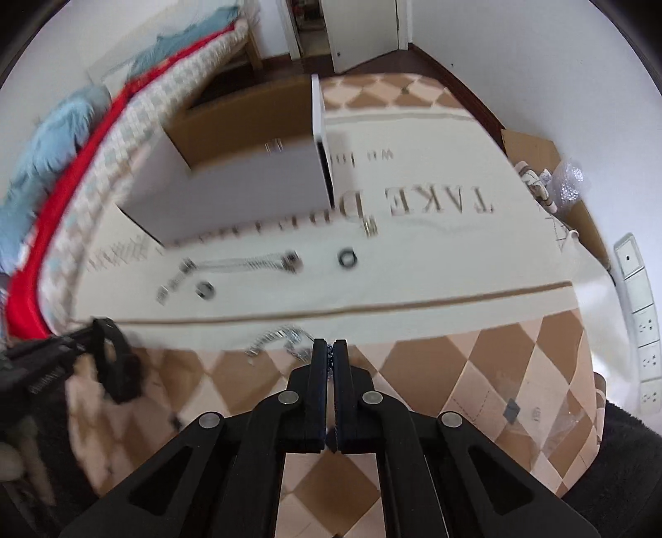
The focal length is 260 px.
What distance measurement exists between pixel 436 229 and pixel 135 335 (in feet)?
0.92

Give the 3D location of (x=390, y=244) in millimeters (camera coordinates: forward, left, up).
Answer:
(183, -45, 27)

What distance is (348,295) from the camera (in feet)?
0.57

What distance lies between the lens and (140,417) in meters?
0.15

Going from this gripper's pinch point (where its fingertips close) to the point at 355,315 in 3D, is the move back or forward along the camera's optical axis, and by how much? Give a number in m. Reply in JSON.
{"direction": "forward", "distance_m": 0.038}

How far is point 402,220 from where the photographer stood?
0.623 ft

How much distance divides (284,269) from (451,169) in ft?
0.58

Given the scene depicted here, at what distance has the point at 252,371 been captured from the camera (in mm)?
161

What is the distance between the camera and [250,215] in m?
0.20

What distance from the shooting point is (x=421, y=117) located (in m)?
0.24

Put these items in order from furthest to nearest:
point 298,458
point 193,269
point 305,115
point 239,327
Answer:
point 305,115 > point 193,269 > point 239,327 > point 298,458

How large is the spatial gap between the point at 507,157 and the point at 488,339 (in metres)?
0.62

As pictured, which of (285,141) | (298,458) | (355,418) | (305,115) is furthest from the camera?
(285,141)

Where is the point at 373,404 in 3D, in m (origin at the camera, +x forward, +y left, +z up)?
(0.075, -0.014, -0.040)

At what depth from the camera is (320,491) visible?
0.12m

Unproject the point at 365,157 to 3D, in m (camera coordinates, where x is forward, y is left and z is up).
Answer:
(0.224, -0.035, 0.119)

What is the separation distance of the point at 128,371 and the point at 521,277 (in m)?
0.31

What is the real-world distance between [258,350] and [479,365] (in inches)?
5.90

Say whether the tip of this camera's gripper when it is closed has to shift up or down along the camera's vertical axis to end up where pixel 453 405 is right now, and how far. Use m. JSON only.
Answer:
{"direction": "down", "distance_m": 0.042}

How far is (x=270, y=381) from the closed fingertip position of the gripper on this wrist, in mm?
57

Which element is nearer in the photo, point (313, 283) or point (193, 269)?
point (313, 283)

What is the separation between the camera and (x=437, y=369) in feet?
0.48

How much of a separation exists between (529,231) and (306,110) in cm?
24.5

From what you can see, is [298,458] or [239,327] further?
[239,327]

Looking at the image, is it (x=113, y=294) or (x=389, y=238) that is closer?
(x=389, y=238)

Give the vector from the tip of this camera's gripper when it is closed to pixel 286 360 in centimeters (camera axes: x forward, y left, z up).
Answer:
(3.2, 2.9, -1.6)

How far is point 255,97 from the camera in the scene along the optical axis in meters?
0.20
